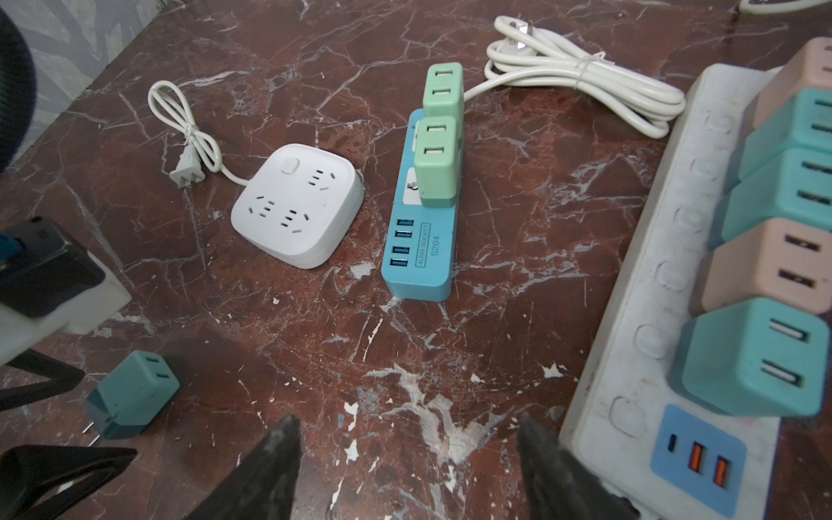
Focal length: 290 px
**If the white square socket slid steadily leftward across the picture while the long white strip @ (653, 279) stayed put, would their side-to-side gap shrink at first?**
no

**If the arm on the image's right takes whichever of the two is further right, which does it take, the white square socket or the long white strip @ (653, 279)?**
the long white strip

